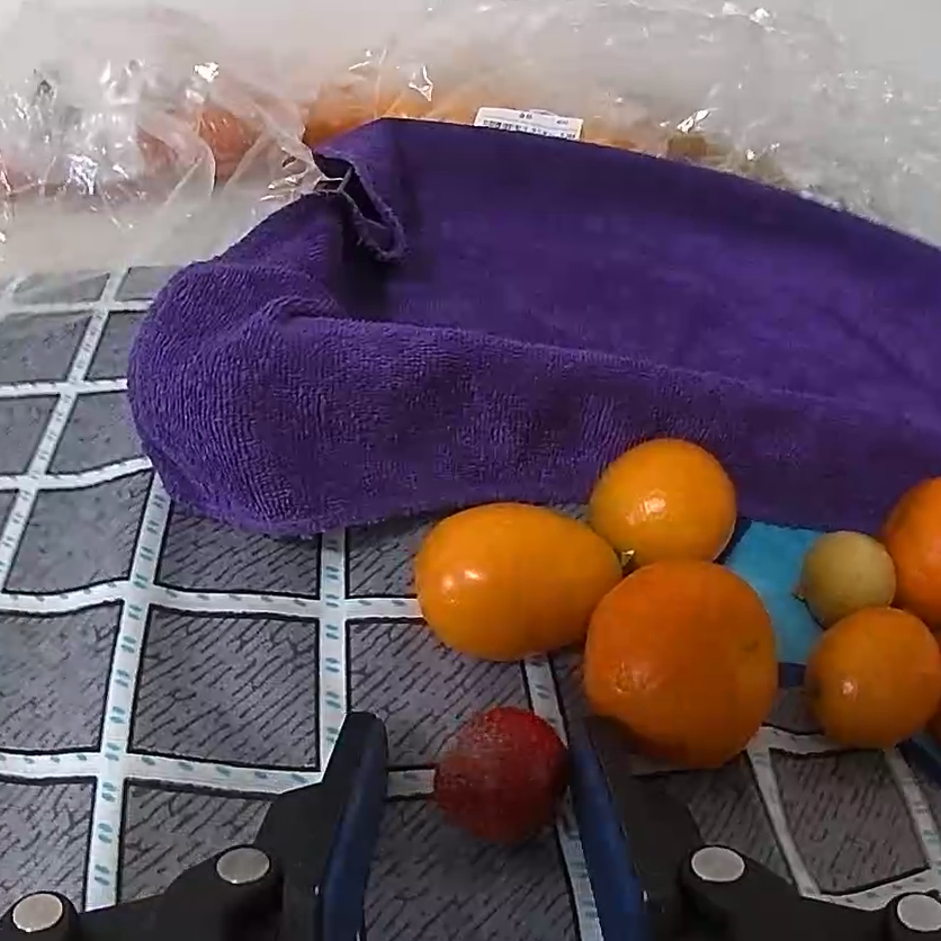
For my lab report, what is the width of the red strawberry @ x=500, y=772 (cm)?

approximately 2.1 centimeters

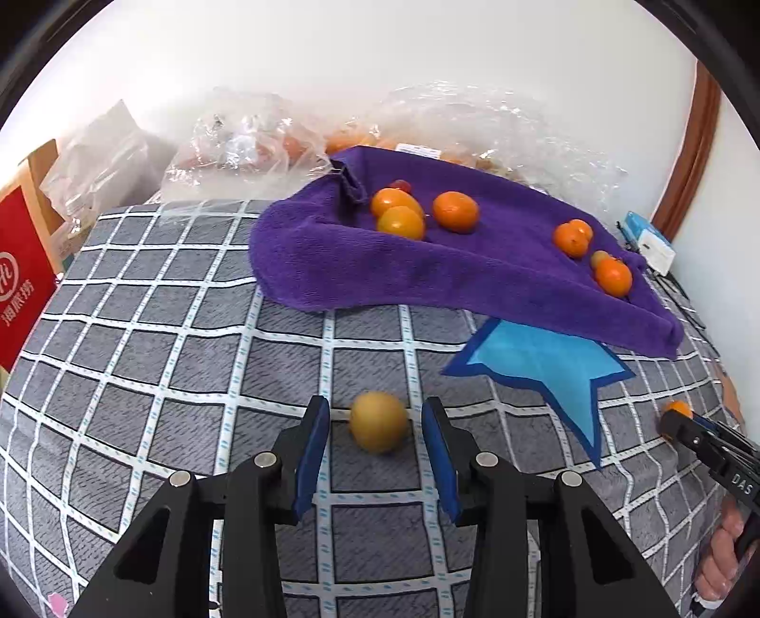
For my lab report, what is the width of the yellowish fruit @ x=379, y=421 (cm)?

approximately 2.4 centimeters

